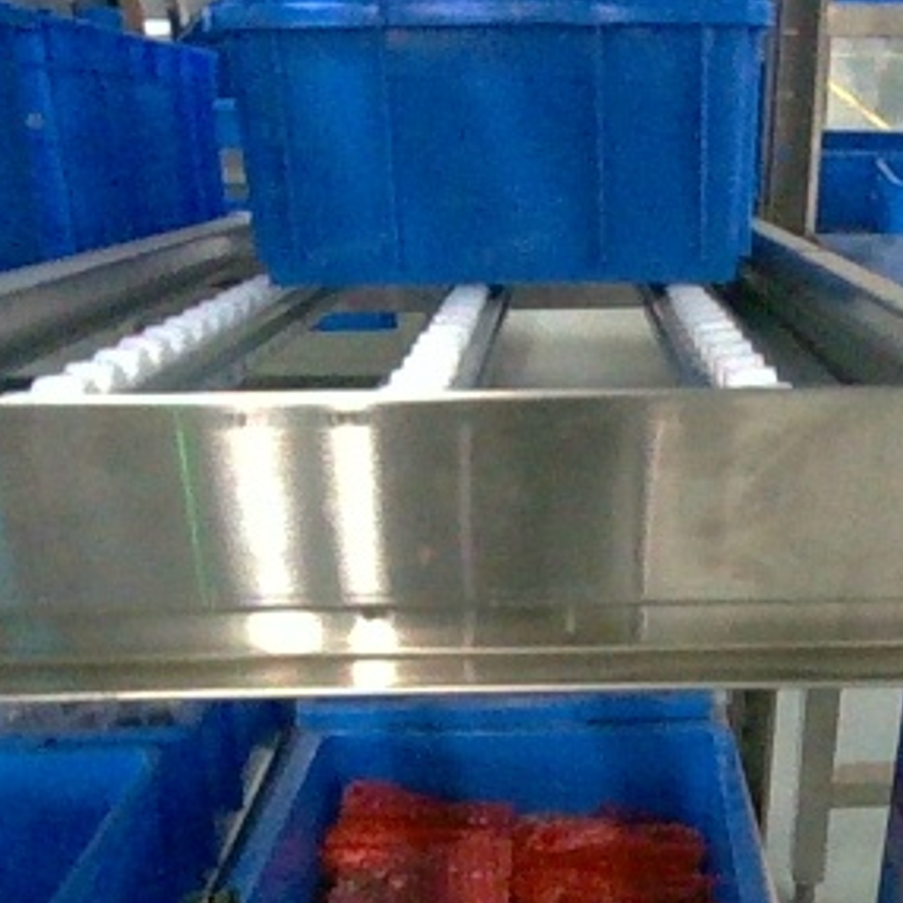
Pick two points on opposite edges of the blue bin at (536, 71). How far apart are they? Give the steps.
Actual span ≈ 32.0 cm
Endpoints: (232, 71), (756, 71)
Span in the image = 756 - 232 = 524 px
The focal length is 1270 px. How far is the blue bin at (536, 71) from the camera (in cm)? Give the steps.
Depth = focal length · actual span / span in the image = 1270 · 32.0 / 524 = 77.6 cm
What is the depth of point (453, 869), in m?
0.951
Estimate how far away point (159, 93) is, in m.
1.014
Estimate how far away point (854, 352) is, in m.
0.629
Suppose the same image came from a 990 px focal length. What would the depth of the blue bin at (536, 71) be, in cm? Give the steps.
Depth = focal length · actual span / span in the image = 990 · 32.0 / 524 = 60.5 cm
